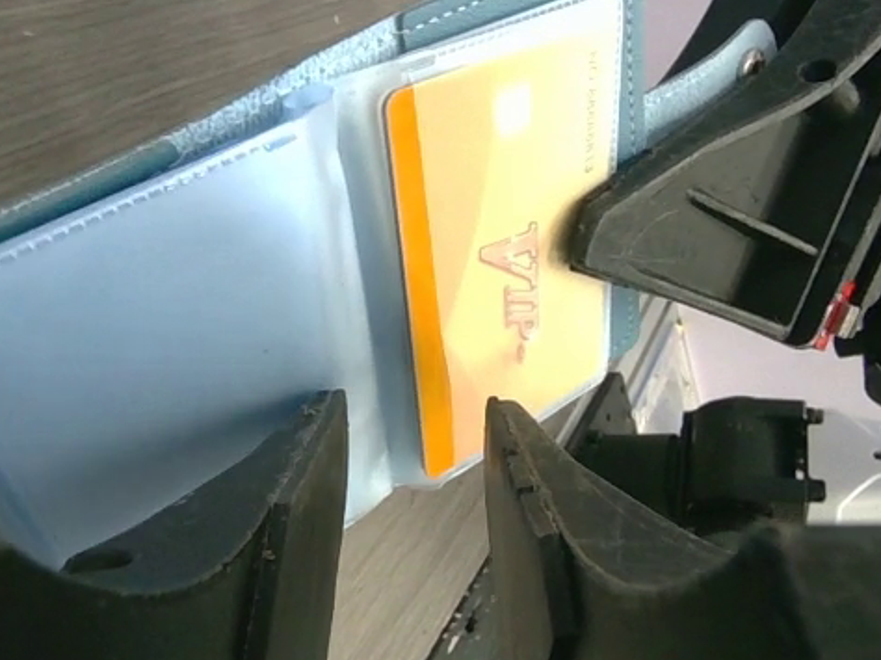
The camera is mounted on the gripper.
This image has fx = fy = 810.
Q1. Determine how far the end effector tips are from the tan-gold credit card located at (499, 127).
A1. 2.1 in.

